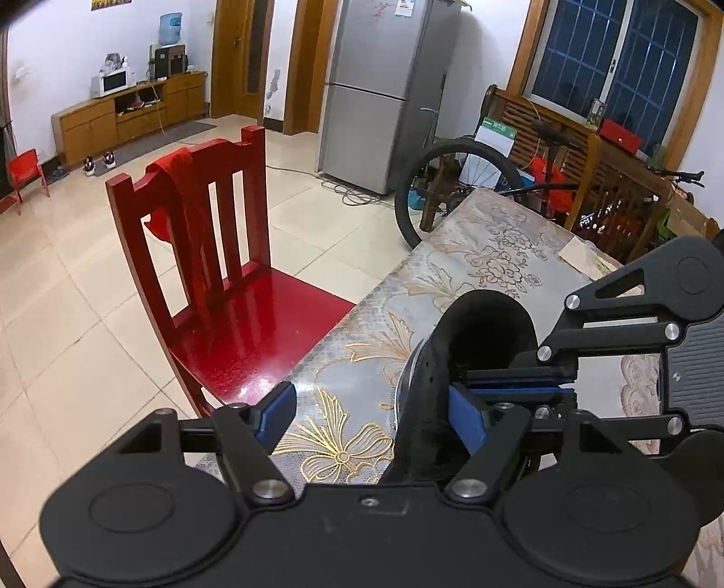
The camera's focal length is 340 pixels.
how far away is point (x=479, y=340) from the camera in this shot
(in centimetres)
19.8 cm
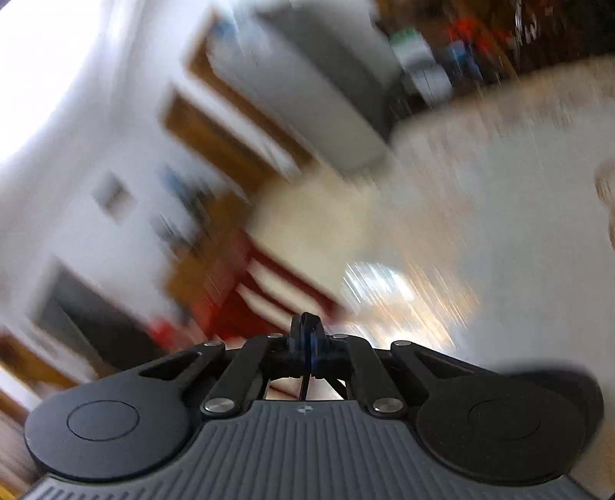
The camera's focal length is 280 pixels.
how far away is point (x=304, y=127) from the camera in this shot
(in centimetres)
185.9 cm
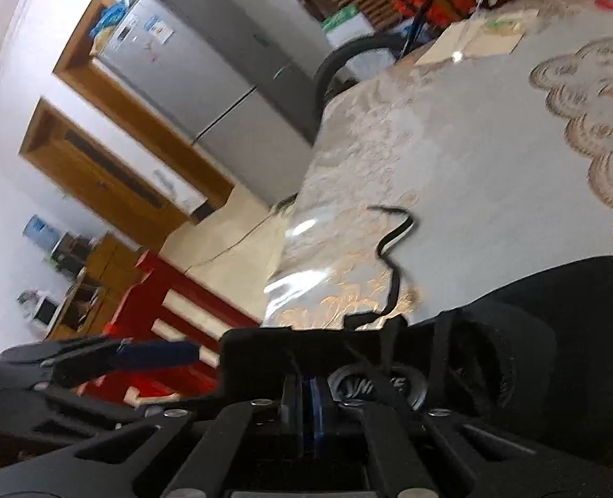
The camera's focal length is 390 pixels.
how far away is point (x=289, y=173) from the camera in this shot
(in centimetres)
218.2 cm
